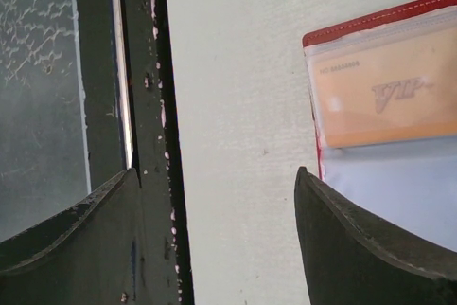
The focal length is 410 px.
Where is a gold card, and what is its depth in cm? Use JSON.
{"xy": [395, 89], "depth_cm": 22.8}
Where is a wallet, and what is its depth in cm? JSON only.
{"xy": [412, 143], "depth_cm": 22.7}
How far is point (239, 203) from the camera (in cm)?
31.6
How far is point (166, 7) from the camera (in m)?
0.36
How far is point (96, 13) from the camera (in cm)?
42.0
